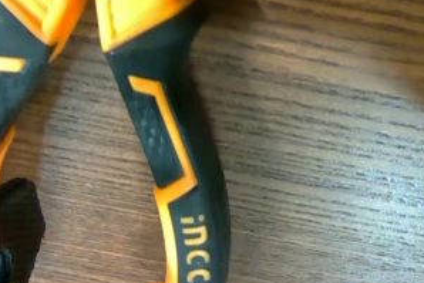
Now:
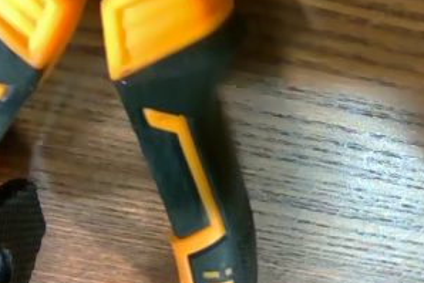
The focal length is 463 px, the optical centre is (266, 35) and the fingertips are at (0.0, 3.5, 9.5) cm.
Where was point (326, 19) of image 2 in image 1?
[277, 10]
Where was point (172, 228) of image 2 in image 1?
[155, 181]
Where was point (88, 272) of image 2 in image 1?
[90, 241]
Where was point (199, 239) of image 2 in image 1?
[176, 189]
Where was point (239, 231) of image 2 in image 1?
[210, 183]
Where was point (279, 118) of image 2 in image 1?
[246, 96]
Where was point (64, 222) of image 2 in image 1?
[70, 194]
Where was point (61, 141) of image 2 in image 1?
[67, 120]
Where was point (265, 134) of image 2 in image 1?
[234, 110]
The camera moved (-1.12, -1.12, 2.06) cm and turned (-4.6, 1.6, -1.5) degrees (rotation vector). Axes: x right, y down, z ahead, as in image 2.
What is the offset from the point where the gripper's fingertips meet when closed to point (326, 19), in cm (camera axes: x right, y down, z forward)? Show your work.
In image 1: (277, 10)
Lens distortion: small
Without the rotation = (277, 10) rotated by (4.6, -1.6, 1.5) degrees = (265, -27)
Disparity in x = 265 − 326 = -61 px
Pixels from centre = 265 − 266 = -1 px
Depth = (focal length × move right − pixels from centre × move ahead) ÷ disparity = (463 × (-1.12) − (-1) × 2.06) ÷ (-61) = (-518.56 − (-2.06)) ÷ (-61) = -516.5 ÷ (-61) = 8.5 cm
Right of the camera = (x − centre x) × depth ÷ focal length = (326 − 266) × 8.5 ÷ 463 = 1.1 cm
Down from the camera = (y − centre y) × depth ÷ focal length = (19 − 35) × 8.5 ÷ 463 = -0.3 cm
Offset = (right, down, depth) − fingertips = (1.1, -0.3, 8.5) − (0.0, 3.5, 9.5) = (1.1, -3.8, -1.0) cm
Between the fingers? no
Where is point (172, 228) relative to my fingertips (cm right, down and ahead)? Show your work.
In image 1: (155, 181)
Lens distortion: small
Without the rotation = (155, 181) rotated by (4.6, -1.6, 1.5) degrees = (141, 139)
Disparity in y = 139 − 228 = -89 px
Pixels from centre = 139 − 35 = 104 px
Depth = (focal length × move down − pixels from centre × move ahead) ÷ disparity = (463 × (-1.12) − 104 × 2.06) ÷ (-89) = (-518.56 − 214.24) ÷ (-89) = -732.8 ÷ (-89) = 8.2 cm
Right of the camera = (x − centre x) × depth ÷ focal length = (172 − 266) × 8.2 ÷ 463 = -1.7 cm
Down from the camera = (y − centre y) × depth ÷ focal length = (228 − 35) × 8.2 ÷ 463 = 3.4 cm
Offset = (right, down, depth) − fingertips = (-1.7, 3.4, 8.2) − (0.0, 3.5, 9.5) = (-1.7, -0.1, -1.3) cm
Between the fingers? yes
